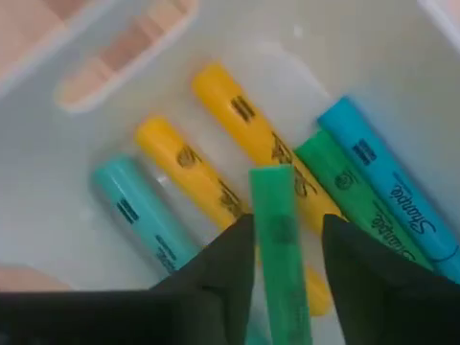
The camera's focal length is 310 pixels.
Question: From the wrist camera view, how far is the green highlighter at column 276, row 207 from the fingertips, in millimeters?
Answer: 16 millimeters

